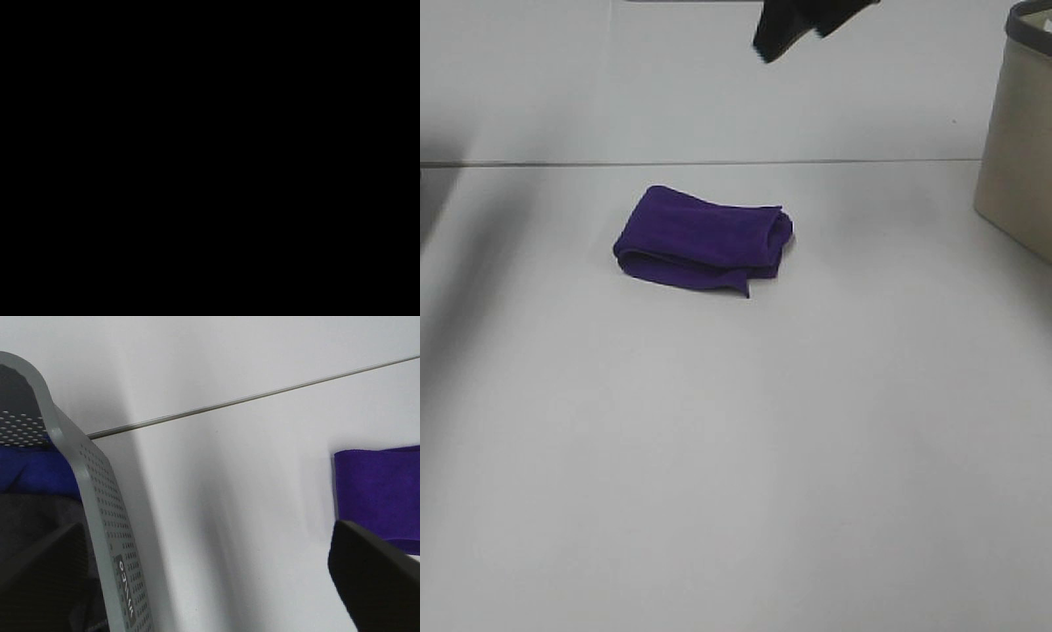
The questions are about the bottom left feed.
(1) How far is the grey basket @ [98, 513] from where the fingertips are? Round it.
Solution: Looks like 10 cm.
